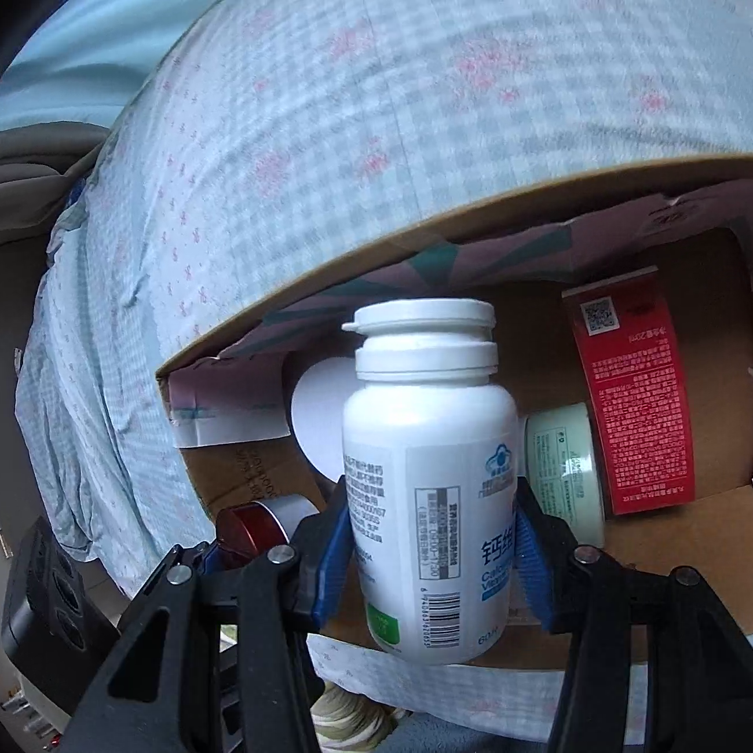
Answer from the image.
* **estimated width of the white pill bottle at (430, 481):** 4.6 centimetres
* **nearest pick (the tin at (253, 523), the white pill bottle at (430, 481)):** the white pill bottle
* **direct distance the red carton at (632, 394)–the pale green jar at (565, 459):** 3.7 centimetres
